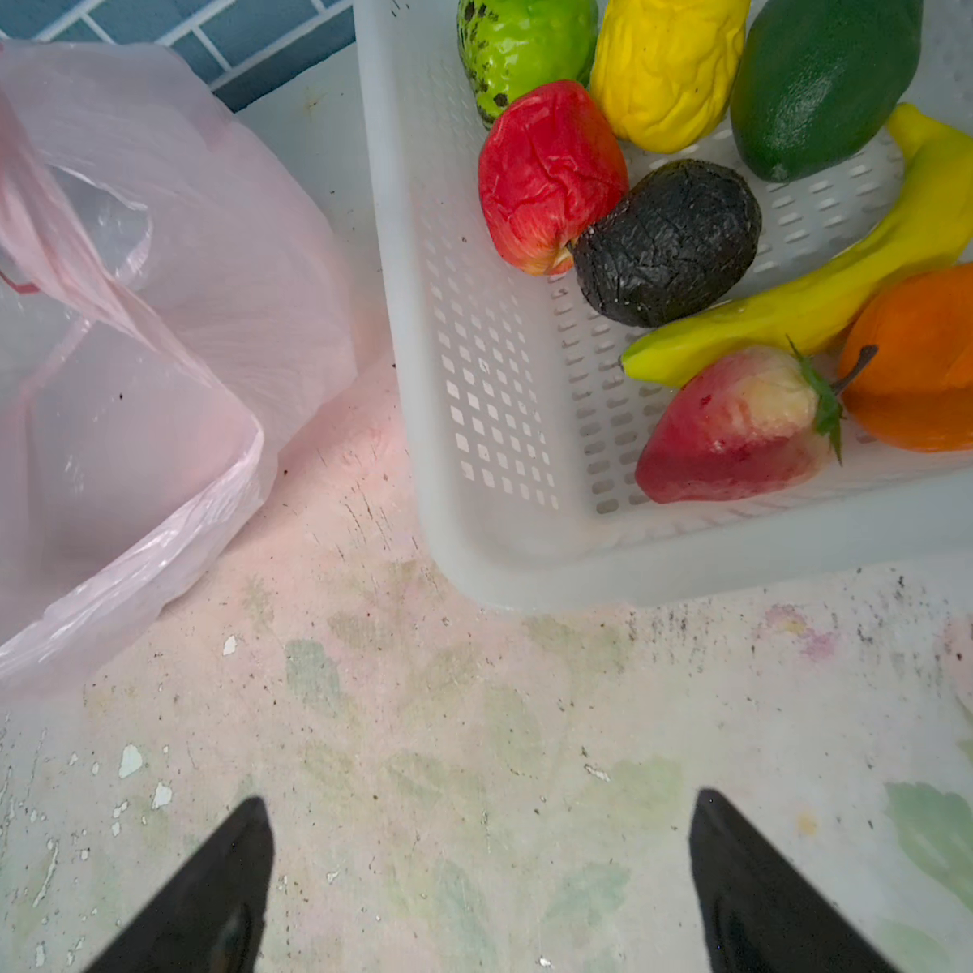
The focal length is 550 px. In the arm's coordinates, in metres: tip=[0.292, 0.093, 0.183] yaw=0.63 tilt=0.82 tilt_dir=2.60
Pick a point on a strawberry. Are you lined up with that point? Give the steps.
Strawberry: pixel (734, 431)
Going straight down, the gripper lands at: (614, 723)
Gap right in the picture: about 0.057 m
Gap up in the picture: about 0.099 m
Picture right, in the arm's axes = (cos(yaw), sin(yaw)) = (cos(0.63), sin(0.63)) = (0.808, 0.589)
Picture up, in the arm's axes = (-sin(yaw), cos(yaw)) = (-0.589, 0.808)
Move = gap right * picture right + gap up * picture up = 0.057 * (0.808, 0.589) + 0.099 * (-0.589, 0.808) = (-0.012, 0.114) m
Goal = tip + move = (0.292, 0.093) + (-0.012, 0.114) = (0.280, 0.207) m
Distance to move = sqrt((-0.012)^2 + 0.114^2) = 0.115 m
Lined up (within 0.02 m)? 0.115 >= 0.02, so no
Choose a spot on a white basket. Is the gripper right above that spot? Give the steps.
White basket: pixel (413, 337)
Going straight down, the gripper lands at: (614, 723)
Gap right in the picture: about -0.049 m
Gap up in the picture: about 0.133 m
Picture right, in the arm's axes = (cos(yaw), sin(yaw)) = (cos(0.63), sin(0.63)) = (0.808, 0.589)
Picture up, in the arm's axes = (-sin(yaw), cos(yaw)) = (-0.589, 0.808)
Move = gap right * picture right + gap up * picture up = -0.049 * (0.808, 0.589) + 0.133 * (-0.589, 0.808) = (-0.118, 0.079) m
Goal = tip + move = (0.292, 0.093) + (-0.118, 0.079) = (0.174, 0.172) m
Distance to move = sqrt((-0.118)^2 + 0.079^2) = 0.142 m
Lined up (within 0.02 m)? 0.142 >= 0.02, so no
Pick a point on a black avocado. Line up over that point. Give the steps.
Black avocado: pixel (666, 239)
Going straight down, the gripper lands at: (614, 723)
Gap right in the picture: about 0.042 m
Gap up in the picture: about 0.182 m
Picture right, in the arm's axes = (cos(yaw), sin(yaw)) = (cos(0.63), sin(0.63)) = (0.808, 0.589)
Picture up, in the arm's axes = (-sin(yaw), cos(yaw)) = (-0.589, 0.808)
Move = gap right * picture right + gap up * picture up = 0.042 * (0.808, 0.589) + 0.182 * (-0.589, 0.808) = (-0.073, 0.172) m
Goal = tip + move = (0.292, 0.093) + (-0.073, 0.172) = (0.219, 0.265) m
Distance to move = sqrt((-0.073)^2 + 0.172^2) = 0.187 m
Lined up to begin with (within 0.02 m)? 0.187 >= 0.02, so no
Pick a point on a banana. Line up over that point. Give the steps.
Banana: pixel (858, 262)
Going straight down, the gripper lands at: (614, 723)
Gap right in the picture: about 0.112 m
Gap up in the picture: about 0.169 m
Picture right, in the arm's axes = (cos(yaw), sin(yaw)) = (cos(0.63), sin(0.63)) = (0.808, 0.589)
Picture up, in the arm's axes = (-sin(yaw), cos(yaw)) = (-0.589, 0.808)
Move = gap right * picture right + gap up * picture up = 0.112 * (0.808, 0.589) + 0.169 * (-0.589, 0.808) = (-0.009, 0.203) m
Goal = tip + move = (0.292, 0.093) + (-0.009, 0.203) = (0.283, 0.296) m
Distance to move = sqrt((-0.009)^2 + 0.203^2) = 0.203 m
Lined up to begin with (within 0.02 m)? 0.203 >= 0.02, so no
